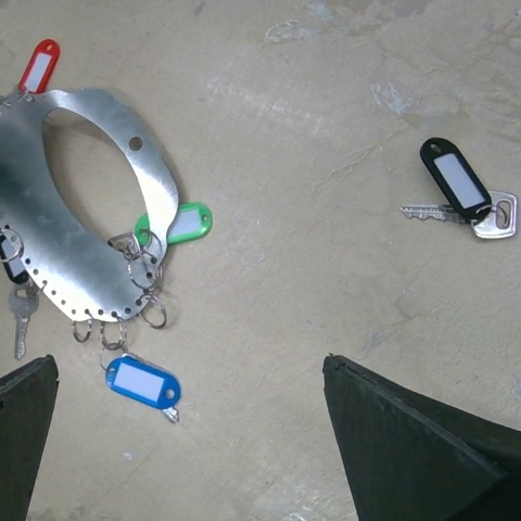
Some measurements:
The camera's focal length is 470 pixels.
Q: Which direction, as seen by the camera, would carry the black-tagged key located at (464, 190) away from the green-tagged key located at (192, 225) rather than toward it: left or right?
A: Right.
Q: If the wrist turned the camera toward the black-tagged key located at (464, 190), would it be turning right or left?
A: Right.
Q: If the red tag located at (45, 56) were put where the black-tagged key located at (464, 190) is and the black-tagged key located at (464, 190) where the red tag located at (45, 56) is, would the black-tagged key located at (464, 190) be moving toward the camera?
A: No.
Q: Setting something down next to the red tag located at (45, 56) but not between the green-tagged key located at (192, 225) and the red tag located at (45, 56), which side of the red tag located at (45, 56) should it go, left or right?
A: Left.
